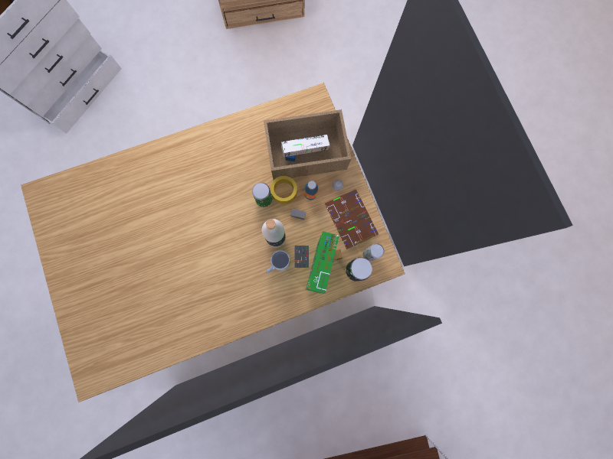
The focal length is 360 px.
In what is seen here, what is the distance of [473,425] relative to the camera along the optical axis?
2176mm

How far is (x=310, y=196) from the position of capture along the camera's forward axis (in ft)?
4.534

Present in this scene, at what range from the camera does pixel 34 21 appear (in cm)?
184.5

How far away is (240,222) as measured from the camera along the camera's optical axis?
141.6 cm

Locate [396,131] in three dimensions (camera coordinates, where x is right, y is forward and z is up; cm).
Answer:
(42.2, 170.0, 46.2)

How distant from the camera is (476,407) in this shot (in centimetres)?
219.4

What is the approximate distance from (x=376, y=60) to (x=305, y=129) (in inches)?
56.97

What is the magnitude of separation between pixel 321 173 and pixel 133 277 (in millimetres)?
826

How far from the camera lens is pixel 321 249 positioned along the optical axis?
1130mm

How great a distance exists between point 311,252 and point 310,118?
1.680 ft

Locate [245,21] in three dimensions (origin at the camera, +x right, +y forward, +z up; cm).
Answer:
(-42.6, 253.1, 145.9)

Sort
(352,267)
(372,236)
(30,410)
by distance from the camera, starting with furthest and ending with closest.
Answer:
(30,410) → (372,236) → (352,267)

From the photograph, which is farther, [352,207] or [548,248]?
[548,248]

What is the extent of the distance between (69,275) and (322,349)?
3.332 ft

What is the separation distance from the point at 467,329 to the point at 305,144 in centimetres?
164.7

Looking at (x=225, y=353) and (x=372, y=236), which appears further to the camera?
(x=225, y=353)

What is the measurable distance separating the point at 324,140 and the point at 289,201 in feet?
0.902

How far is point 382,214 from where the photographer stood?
7.763 feet

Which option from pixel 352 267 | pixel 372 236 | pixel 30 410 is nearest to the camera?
pixel 352 267

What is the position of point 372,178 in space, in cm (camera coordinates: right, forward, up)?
(41.8, 231.2, 32.5)

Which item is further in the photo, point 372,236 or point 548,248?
point 548,248

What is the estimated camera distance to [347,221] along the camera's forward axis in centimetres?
141.0

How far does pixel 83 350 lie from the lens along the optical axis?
1.320 metres
